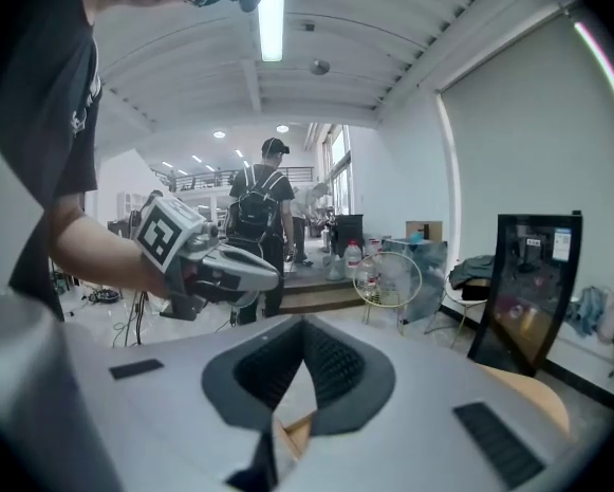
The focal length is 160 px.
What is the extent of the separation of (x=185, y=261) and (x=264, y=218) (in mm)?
1010

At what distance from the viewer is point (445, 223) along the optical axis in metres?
1.380

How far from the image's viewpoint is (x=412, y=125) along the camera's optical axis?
152.3 cm

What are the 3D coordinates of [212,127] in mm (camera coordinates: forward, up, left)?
(1843, 1812, 1458)

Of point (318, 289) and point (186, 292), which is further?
point (318, 289)

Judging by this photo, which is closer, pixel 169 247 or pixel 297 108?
pixel 169 247

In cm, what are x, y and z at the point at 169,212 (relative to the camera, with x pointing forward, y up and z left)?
(13.4, 3.4, 14.7)

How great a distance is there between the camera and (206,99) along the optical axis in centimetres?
148.7

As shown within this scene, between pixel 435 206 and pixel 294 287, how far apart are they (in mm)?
2000

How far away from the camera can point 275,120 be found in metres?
1.952

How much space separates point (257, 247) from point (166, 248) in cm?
96.2

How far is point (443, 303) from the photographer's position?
1440 millimetres

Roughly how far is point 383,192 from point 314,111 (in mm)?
1736

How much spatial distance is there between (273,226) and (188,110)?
2.516 m

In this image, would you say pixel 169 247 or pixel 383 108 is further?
pixel 383 108

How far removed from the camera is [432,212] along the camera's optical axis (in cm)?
154.0

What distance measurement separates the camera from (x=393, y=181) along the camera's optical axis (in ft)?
7.111

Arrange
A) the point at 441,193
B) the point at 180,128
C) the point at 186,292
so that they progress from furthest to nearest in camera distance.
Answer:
the point at 180,128, the point at 441,193, the point at 186,292

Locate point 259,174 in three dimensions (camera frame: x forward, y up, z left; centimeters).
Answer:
(110.0, 54.4, 36.2)

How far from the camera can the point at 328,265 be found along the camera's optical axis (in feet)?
7.624

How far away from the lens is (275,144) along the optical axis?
1135mm

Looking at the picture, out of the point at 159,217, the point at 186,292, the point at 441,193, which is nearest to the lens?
the point at 159,217

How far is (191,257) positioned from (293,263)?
2.750 meters
